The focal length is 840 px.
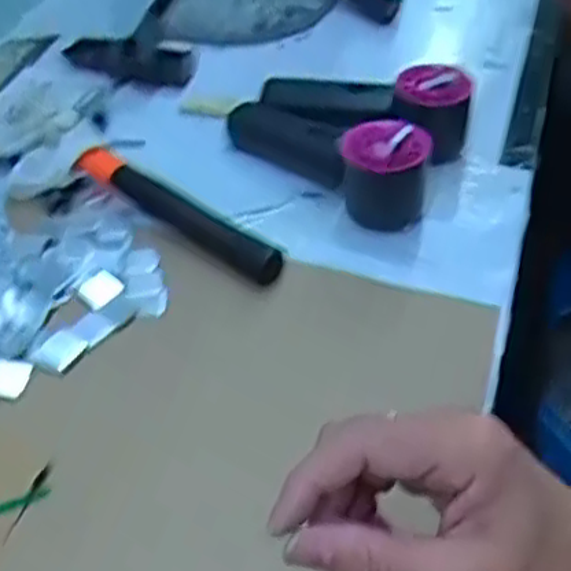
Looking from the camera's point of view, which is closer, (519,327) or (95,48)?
(95,48)

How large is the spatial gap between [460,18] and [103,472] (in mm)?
533

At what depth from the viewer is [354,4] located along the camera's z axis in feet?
2.621

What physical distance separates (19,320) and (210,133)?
0.695 ft

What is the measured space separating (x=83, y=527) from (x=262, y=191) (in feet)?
0.841

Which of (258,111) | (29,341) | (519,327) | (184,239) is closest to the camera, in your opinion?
(29,341)

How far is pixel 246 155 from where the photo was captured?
24.38 inches

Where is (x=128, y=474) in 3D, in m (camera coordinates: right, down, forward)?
(-0.097, 0.116, 0.520)

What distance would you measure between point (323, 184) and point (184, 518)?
0.243m

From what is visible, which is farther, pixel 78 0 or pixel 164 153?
pixel 78 0

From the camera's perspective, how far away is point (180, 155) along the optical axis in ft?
2.053

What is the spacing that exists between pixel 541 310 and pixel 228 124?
81.6 cm

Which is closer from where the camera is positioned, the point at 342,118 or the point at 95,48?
the point at 342,118

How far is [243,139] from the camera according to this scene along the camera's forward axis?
2.027ft

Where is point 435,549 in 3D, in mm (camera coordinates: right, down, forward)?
(56, 98, 307)

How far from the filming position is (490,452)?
29.8cm

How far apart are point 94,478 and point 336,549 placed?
0.246 metres

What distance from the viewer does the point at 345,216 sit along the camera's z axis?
574mm

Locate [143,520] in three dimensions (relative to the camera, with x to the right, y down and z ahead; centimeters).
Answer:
(-8.8, 14.5, 52.0)

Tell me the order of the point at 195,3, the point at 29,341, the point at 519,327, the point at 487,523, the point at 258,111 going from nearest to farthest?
the point at 487,523 < the point at 29,341 < the point at 258,111 < the point at 195,3 < the point at 519,327

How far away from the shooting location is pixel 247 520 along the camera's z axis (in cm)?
53.4

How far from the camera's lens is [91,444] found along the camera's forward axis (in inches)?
20.22

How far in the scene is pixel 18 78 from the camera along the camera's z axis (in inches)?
26.65
